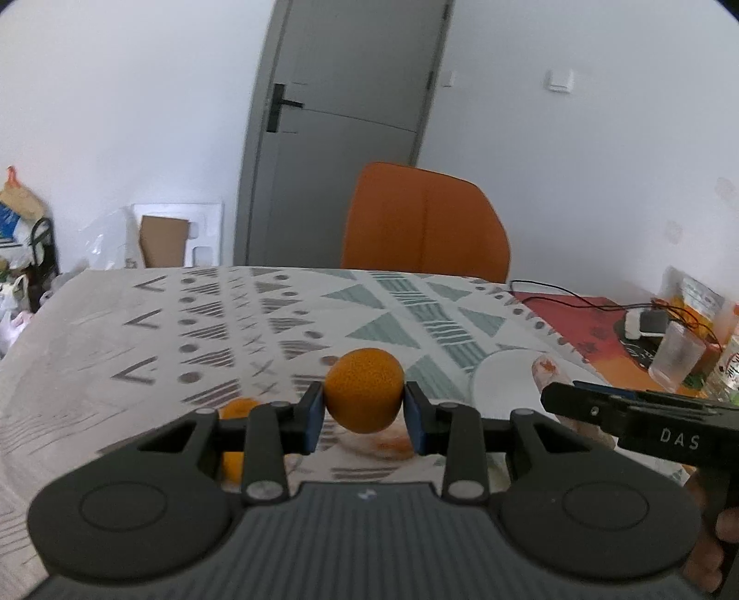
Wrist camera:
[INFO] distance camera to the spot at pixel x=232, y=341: 31.3 cm
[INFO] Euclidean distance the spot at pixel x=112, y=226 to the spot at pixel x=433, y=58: 178.1 cm
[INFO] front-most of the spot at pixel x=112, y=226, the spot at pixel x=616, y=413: the spot at pixel x=616, y=413
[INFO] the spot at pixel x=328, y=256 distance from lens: 181.2 cm
